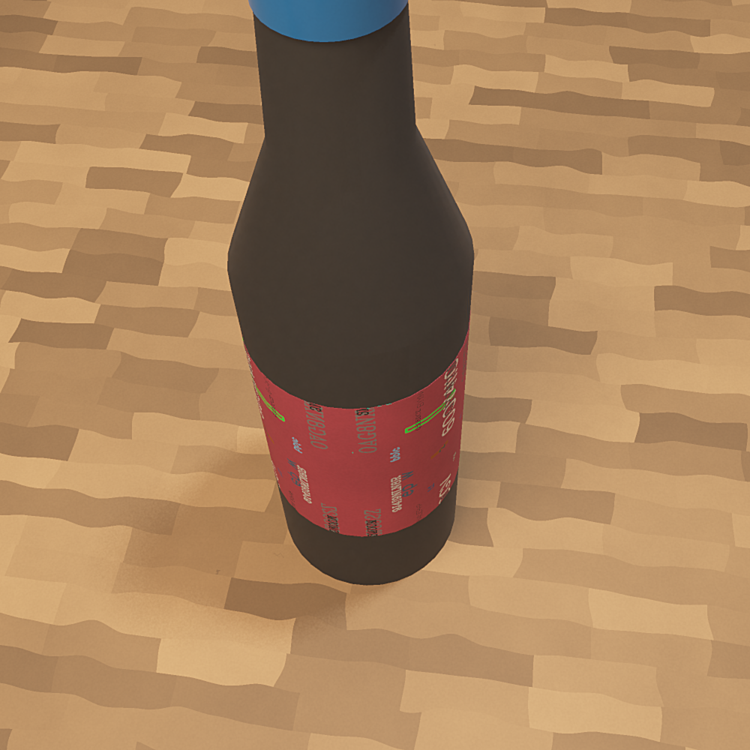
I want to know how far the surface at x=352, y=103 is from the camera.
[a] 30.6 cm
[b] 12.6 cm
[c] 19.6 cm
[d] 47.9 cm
c
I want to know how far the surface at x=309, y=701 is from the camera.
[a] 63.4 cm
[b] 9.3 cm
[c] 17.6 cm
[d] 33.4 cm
d
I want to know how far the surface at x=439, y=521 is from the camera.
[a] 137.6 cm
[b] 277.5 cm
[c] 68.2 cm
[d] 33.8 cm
d
